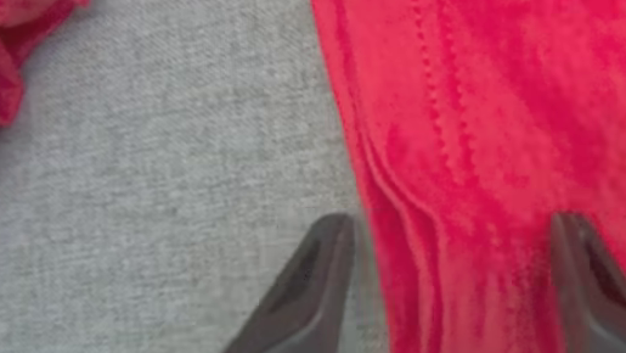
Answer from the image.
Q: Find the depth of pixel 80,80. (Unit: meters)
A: 0.133 meters
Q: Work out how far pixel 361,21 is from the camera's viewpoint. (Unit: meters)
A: 0.110 meters
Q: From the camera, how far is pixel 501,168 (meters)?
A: 0.099 meters
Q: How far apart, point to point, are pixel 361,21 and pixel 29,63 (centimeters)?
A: 7.4 centimeters
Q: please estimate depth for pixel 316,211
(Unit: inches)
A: 4.3 inches
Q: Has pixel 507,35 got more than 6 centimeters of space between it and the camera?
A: Yes
